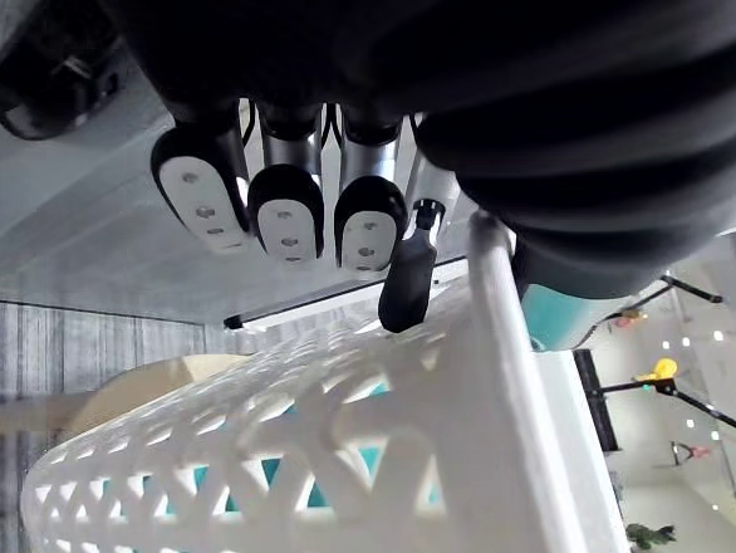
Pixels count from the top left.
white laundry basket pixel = (281,460)
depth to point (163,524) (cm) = 12.1
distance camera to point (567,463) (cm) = 23.6
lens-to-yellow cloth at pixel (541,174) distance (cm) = Not found
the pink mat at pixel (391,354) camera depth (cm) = Not found
